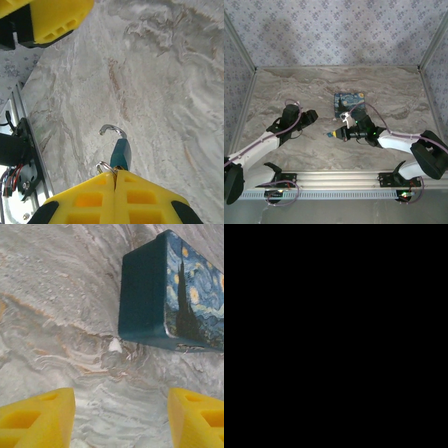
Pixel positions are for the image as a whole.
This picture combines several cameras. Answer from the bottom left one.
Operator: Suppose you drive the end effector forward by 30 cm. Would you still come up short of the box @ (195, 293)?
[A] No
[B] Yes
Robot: A
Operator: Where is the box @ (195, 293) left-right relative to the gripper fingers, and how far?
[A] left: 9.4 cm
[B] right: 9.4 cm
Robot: B
